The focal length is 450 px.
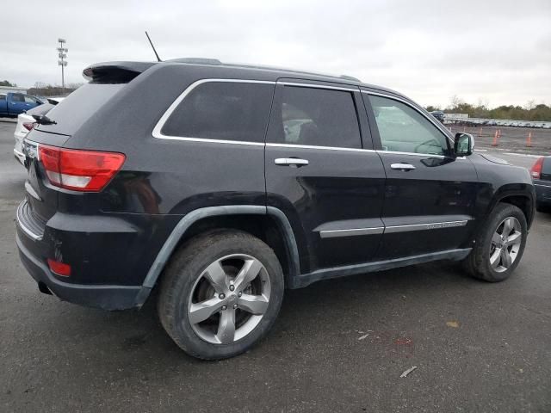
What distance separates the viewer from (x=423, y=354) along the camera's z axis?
9.82 feet

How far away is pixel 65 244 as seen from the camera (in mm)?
2395

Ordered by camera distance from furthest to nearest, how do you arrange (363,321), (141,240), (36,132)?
(363,321) → (36,132) → (141,240)

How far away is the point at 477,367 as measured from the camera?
2863mm

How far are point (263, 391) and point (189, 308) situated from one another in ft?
2.10

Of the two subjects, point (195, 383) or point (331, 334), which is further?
point (331, 334)

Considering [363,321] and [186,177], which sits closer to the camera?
[186,177]

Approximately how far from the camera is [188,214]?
2.54 m

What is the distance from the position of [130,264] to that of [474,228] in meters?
3.11

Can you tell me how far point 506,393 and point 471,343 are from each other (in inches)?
22.9

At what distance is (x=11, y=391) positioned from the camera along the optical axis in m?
2.43

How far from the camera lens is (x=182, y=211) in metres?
2.53

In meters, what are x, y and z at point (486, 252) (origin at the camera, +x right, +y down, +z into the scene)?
(2.02, 0.44, 4.26)

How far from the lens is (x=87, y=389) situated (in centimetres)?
249

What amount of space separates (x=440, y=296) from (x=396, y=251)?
0.80 m

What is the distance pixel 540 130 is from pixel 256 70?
204ft

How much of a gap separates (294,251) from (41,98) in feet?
103

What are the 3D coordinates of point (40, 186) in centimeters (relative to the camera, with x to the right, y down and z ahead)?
(-137, -12, 260)

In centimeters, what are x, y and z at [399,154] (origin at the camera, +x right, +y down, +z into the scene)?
(98, -41, 350)

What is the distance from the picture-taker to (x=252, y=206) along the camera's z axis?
273 centimetres

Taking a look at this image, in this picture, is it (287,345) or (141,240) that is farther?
(287,345)

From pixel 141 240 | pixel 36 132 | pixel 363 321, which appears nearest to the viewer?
pixel 141 240

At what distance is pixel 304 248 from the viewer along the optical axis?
10.0ft
